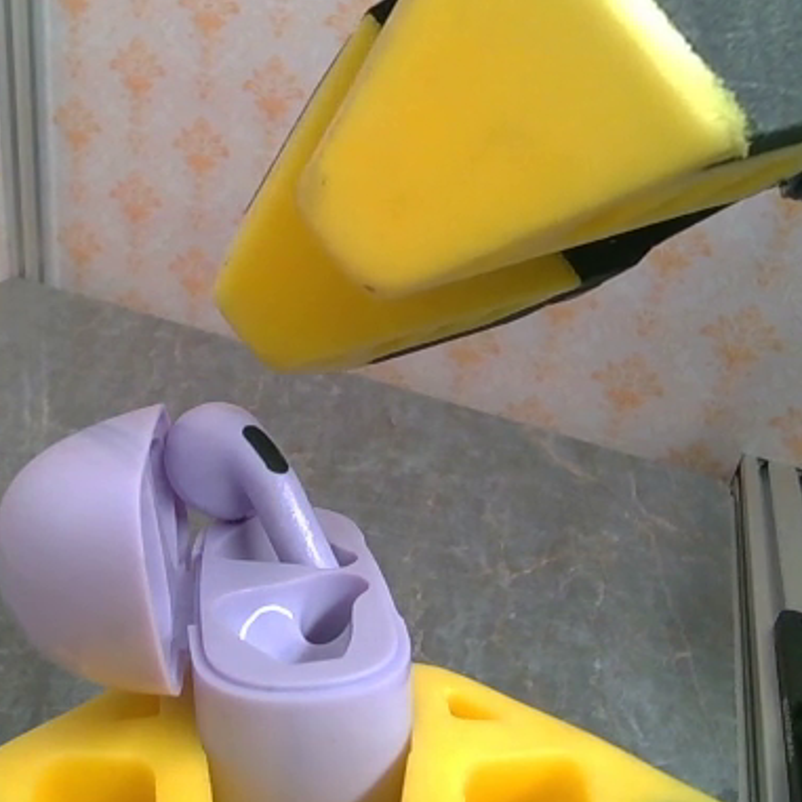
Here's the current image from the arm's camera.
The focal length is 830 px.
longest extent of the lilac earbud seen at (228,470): 20 mm
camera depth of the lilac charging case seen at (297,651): 76 mm
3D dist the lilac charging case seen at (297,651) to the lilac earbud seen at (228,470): 21 mm
